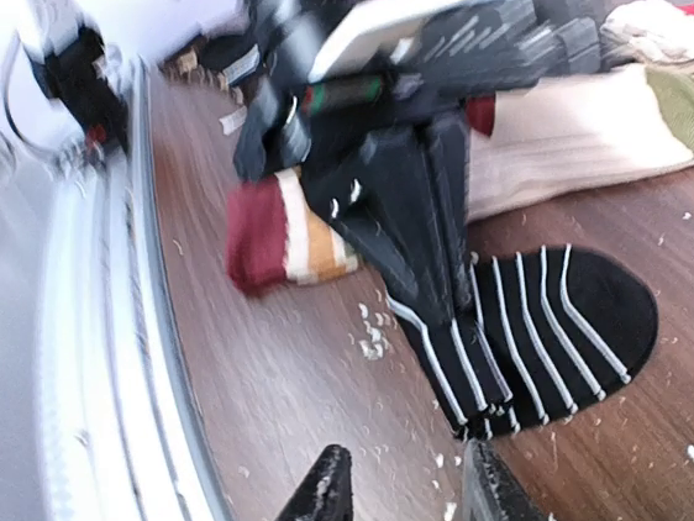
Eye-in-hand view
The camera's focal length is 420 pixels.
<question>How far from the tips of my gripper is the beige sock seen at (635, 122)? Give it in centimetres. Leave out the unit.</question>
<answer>22.3</answer>
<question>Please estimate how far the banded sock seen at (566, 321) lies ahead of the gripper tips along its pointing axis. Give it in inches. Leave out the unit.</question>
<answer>3.1</answer>
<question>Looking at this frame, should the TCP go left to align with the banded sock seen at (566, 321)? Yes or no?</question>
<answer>no</answer>
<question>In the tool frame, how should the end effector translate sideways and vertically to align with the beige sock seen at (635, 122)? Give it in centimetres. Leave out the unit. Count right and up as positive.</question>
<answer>(13.8, 6.4)</answer>
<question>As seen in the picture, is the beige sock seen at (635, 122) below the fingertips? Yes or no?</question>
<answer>no</answer>
